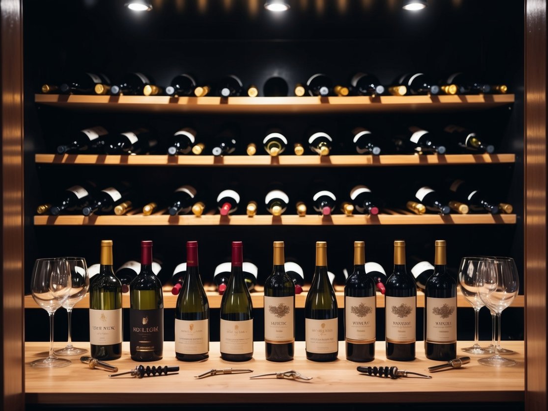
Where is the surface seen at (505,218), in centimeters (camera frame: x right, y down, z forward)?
(102, 6, 239)

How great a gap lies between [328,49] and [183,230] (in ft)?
3.75

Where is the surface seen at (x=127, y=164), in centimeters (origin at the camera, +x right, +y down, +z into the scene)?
(-65, -18, 242)

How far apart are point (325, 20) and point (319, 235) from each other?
1007mm

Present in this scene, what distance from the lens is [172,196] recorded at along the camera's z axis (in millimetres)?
2487

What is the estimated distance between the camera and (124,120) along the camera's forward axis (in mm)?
2653

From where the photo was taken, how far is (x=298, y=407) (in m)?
1.21

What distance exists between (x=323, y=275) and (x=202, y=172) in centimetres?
145

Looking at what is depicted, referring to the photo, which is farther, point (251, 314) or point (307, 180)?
point (307, 180)

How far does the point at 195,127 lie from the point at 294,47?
622mm

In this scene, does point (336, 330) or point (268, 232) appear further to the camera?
point (268, 232)

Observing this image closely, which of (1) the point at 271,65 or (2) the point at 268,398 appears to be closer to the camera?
(2) the point at 268,398

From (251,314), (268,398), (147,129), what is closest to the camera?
(268,398)

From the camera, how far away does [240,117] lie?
8.69 feet

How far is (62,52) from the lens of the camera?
8.59 ft

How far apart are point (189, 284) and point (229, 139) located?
1275 millimetres

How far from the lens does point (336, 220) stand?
236 cm

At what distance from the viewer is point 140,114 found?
8.63ft

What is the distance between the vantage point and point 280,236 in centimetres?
271

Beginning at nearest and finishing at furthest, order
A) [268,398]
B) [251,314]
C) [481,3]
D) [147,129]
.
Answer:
[268,398] → [251,314] → [481,3] → [147,129]

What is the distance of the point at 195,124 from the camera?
2.65m

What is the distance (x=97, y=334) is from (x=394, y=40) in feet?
6.64

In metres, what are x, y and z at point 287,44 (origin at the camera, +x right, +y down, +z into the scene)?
(0.07, -0.79, 2.67)
